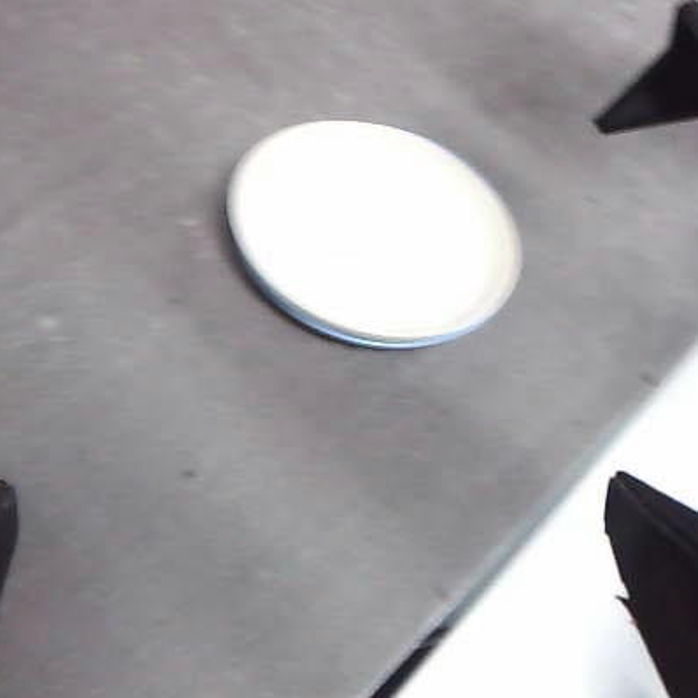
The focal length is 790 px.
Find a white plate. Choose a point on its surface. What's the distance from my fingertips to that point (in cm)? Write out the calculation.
Where the fingertips would meet: at (321, 499), depth ≈ 12.3 cm
White plate: at (369, 232), depth ≈ 57.6 cm
Ahead = object depth - fingertip depth = 57.6 - 12.3 = 45.3 cm
Right of the fingertips ≈ 3.8 cm
Down from the fingertips ≈ -8.4 cm
Total distance = √(ahead² + right² + down²) = √(45.3² + 3.8² + (-8.4)²) = 46.2 cm
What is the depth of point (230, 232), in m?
0.572
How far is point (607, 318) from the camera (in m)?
0.578
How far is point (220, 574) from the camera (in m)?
0.441
